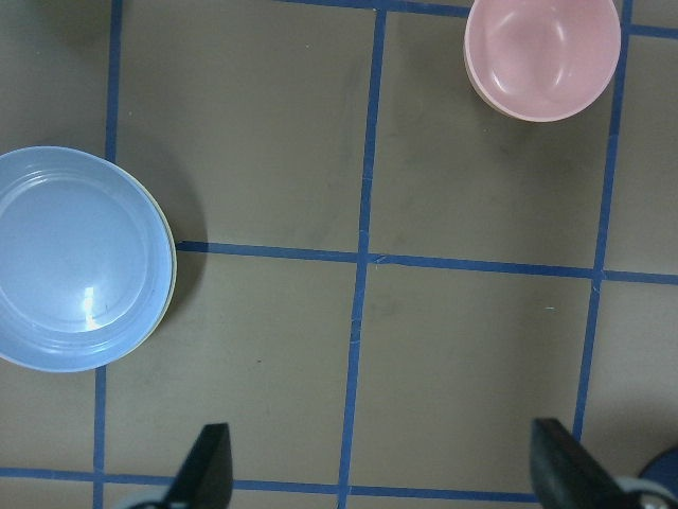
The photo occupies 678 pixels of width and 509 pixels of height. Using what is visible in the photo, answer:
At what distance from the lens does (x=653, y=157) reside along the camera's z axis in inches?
19.08

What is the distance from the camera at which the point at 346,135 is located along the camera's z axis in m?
0.472

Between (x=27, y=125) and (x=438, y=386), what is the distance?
46.7cm

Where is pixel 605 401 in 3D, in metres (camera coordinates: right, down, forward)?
(0.269, 0.150, 0.501)

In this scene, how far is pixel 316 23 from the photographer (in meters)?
0.462

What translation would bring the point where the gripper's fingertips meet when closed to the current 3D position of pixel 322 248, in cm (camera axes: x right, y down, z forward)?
(-3.0, -6.3, 32.0)

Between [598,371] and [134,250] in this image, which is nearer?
[134,250]

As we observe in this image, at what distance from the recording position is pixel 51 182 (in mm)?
450

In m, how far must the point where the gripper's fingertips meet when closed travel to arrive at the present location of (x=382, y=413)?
0.352

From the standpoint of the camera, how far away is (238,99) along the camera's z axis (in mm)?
465

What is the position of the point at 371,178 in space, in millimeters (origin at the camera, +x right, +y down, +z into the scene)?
(29, -73, 476)

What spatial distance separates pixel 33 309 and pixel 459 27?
1.587 ft

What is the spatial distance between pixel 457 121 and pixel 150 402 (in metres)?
0.405

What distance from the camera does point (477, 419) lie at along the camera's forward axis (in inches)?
19.67

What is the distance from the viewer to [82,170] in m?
0.443

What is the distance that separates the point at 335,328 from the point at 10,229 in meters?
0.318

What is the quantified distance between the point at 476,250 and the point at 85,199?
37.4 cm

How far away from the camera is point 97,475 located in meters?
0.489

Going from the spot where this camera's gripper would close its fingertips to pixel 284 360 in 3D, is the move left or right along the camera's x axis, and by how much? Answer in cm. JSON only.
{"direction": "left", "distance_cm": 6.8}

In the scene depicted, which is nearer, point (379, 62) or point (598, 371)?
point (379, 62)

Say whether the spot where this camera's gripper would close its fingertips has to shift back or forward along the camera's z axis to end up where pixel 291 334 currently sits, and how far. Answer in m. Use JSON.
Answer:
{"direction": "forward", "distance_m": 0.325}

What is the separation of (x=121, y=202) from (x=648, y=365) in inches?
21.37

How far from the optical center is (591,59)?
17.45 inches

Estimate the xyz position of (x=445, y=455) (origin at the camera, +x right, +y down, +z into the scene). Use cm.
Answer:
(10.6, 20.5, 50.2)
